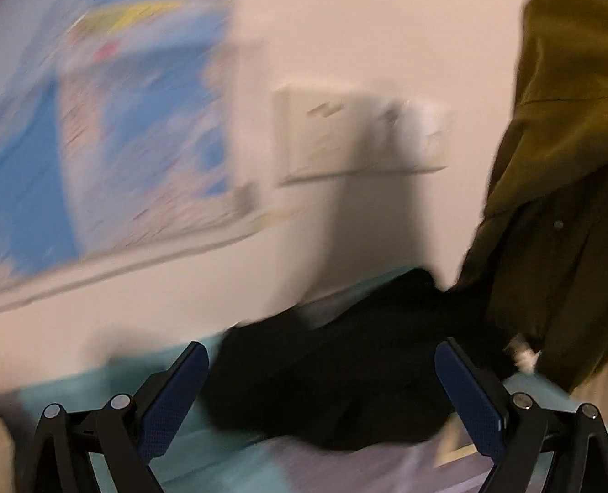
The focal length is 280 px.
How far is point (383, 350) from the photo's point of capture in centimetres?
26.8

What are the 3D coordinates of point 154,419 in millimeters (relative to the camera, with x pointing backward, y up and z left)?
(-63, -50, 45)

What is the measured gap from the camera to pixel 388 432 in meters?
0.208

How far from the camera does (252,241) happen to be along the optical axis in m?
0.280

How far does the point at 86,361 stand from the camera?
0.717 ft

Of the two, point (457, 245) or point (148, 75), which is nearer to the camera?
point (148, 75)

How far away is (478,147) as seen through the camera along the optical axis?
0.414 meters

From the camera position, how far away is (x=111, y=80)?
15.7 cm

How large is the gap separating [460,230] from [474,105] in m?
0.235

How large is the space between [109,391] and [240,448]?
0.151 meters

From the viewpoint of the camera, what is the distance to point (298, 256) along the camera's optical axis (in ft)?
1.040

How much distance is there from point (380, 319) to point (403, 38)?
1.126 feet

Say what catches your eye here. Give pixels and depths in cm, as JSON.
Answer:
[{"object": "black garment", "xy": [351, 383], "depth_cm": 23.3}]

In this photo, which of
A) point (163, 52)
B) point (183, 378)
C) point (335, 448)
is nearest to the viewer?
point (183, 378)

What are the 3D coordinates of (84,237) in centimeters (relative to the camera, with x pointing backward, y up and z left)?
(-19.1, 1.1, 19.0)

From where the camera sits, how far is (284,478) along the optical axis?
0.188 m

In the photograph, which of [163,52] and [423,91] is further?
[423,91]

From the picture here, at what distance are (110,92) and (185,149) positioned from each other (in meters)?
0.087
